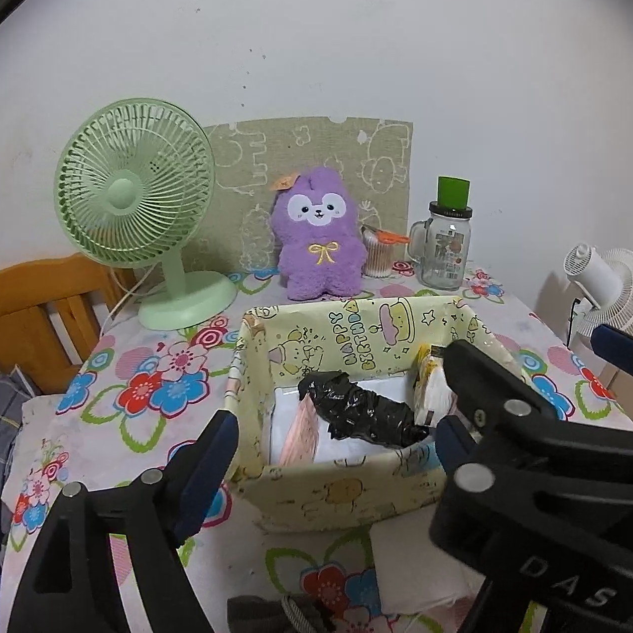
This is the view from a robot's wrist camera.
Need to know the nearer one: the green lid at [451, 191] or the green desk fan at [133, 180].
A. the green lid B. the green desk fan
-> B. the green desk fan
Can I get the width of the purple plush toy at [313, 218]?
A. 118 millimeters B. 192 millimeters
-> A. 118 millimeters
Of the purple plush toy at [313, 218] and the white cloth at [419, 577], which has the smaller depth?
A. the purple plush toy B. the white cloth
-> B. the white cloth
